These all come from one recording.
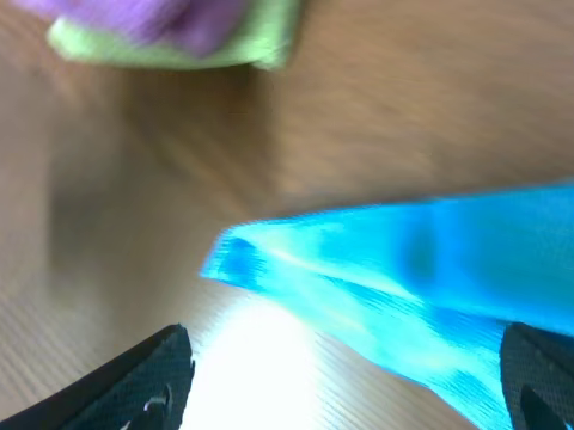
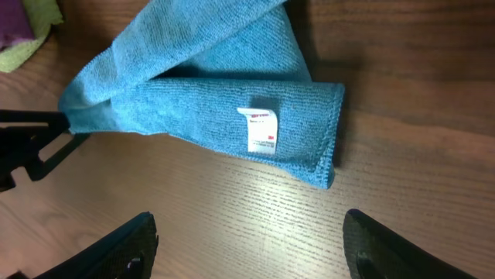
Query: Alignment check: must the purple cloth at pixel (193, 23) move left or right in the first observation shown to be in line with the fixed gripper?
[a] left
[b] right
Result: b
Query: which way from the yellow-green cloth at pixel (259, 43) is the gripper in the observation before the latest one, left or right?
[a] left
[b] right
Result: b
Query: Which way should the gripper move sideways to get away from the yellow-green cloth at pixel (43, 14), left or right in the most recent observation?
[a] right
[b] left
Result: a
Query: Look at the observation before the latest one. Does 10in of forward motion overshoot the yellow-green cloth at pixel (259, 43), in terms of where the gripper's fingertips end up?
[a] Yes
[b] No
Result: a
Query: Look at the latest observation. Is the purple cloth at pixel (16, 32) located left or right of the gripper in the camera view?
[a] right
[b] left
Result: b
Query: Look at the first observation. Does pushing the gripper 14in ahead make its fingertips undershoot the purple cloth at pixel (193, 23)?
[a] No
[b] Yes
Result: a
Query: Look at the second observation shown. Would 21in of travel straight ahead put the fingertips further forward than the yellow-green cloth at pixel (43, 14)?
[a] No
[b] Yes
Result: b
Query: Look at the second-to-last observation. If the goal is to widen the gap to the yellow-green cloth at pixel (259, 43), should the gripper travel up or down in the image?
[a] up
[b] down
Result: b
